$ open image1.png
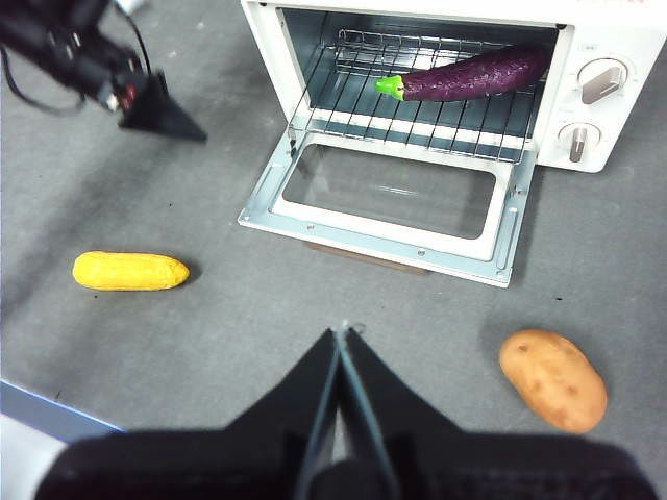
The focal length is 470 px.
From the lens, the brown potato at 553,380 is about 38 cm away.
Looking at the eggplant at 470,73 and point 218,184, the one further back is point 218,184.
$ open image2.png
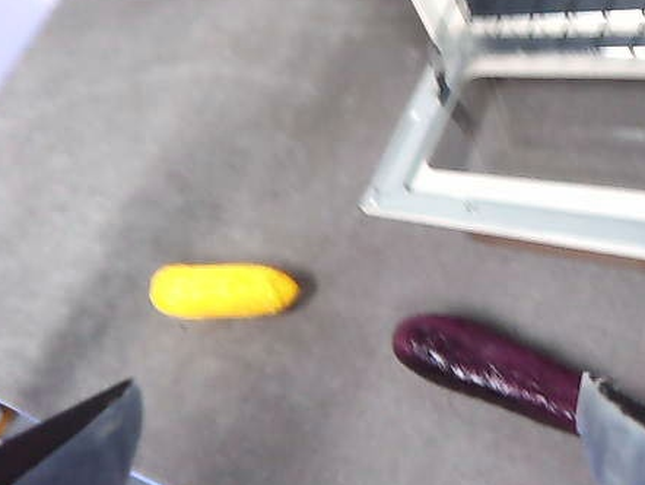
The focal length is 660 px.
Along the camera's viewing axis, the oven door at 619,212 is 39 cm out.
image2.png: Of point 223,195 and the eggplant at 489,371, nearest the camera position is the eggplant at 489,371.
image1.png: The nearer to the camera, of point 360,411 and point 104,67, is point 360,411.
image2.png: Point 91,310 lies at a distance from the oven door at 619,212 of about 47 cm.
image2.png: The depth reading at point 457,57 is 52 cm.
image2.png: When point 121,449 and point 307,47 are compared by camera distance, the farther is point 307,47.
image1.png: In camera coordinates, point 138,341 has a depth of 52 cm.
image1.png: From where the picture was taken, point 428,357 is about 46 cm away.
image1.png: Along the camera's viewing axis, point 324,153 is 60 cm out.
